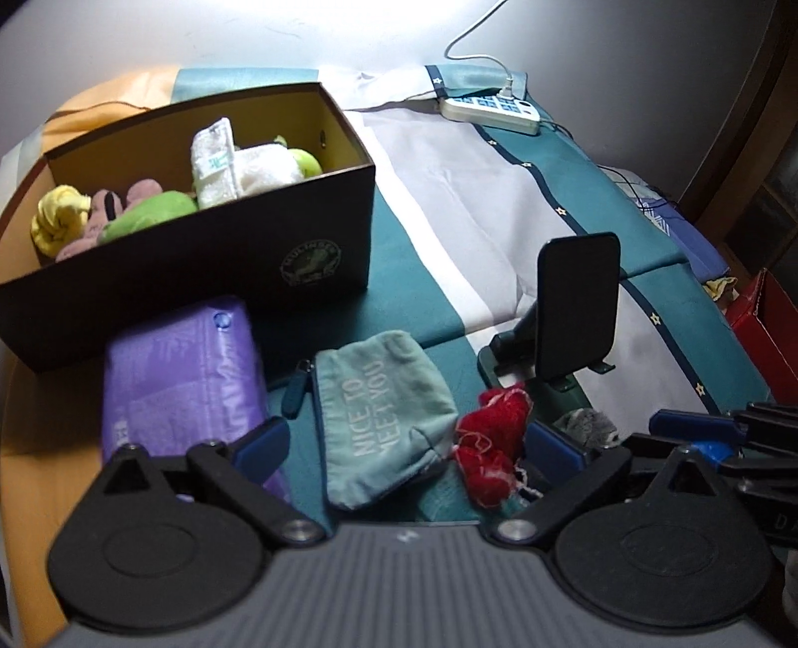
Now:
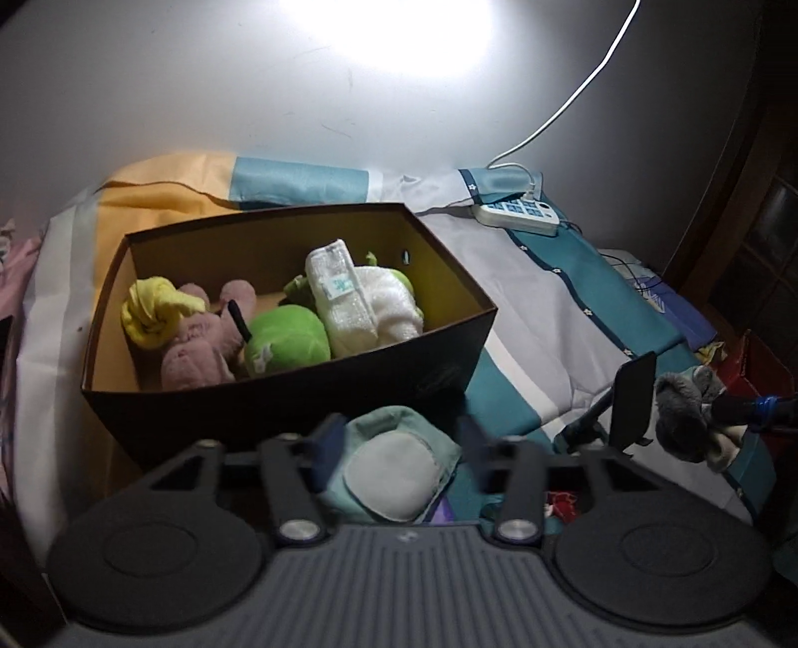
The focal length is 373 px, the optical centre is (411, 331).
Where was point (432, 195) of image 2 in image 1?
[390, 90]
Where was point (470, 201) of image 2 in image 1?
[432, 94]
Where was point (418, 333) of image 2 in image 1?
hidden
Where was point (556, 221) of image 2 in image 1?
[537, 118]
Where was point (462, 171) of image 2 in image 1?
[428, 66]
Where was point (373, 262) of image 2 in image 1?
[280, 145]
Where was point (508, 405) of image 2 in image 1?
[423, 305]
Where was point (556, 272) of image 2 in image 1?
[526, 166]
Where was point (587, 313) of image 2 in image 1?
[560, 212]
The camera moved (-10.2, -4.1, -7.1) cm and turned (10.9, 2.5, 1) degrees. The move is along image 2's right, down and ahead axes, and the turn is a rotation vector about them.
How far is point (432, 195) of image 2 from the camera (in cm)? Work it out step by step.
Match in image 1: (390, 90)
Lens distortion: too large to triangulate
Depth ≈ 65.5 cm
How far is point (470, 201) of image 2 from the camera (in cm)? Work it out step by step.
Match in image 1: (432, 94)
Lens distortion: too large to triangulate
Depth ≈ 64.8 cm
